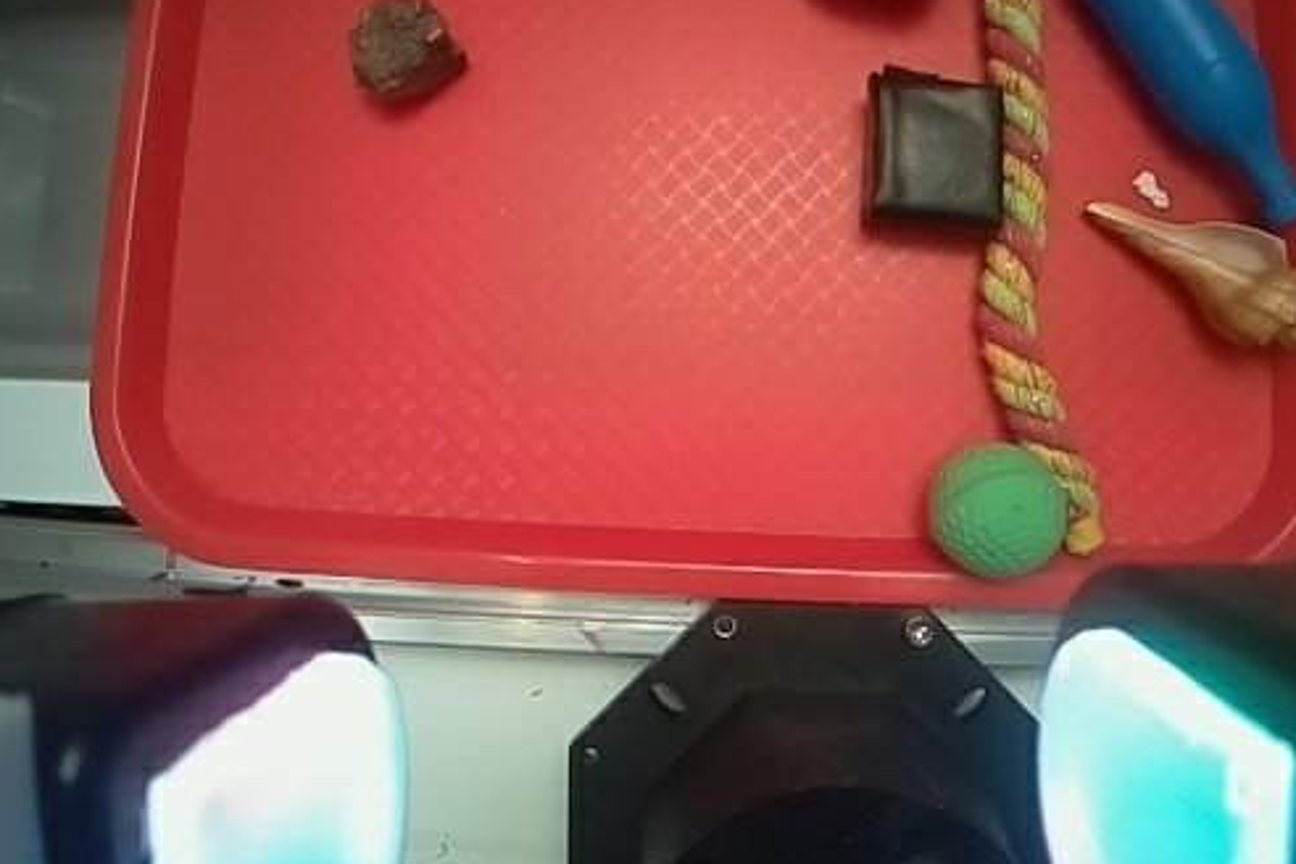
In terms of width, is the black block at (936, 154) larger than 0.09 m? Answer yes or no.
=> no
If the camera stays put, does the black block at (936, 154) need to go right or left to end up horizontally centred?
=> left
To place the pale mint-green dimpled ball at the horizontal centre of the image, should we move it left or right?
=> left
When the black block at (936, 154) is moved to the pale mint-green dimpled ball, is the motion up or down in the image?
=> down
